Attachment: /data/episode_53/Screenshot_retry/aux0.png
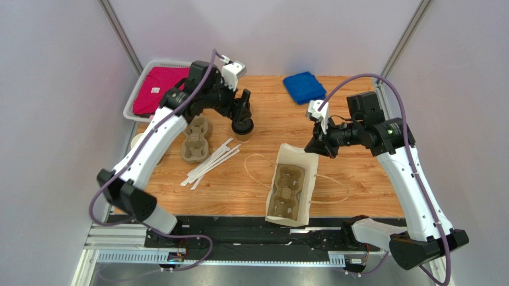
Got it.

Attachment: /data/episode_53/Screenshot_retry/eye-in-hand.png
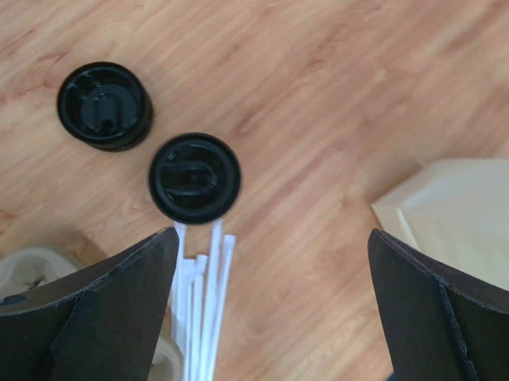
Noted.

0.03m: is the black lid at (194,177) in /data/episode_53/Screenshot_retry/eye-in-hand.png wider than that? yes
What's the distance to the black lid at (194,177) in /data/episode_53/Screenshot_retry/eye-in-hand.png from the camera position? 0.319m
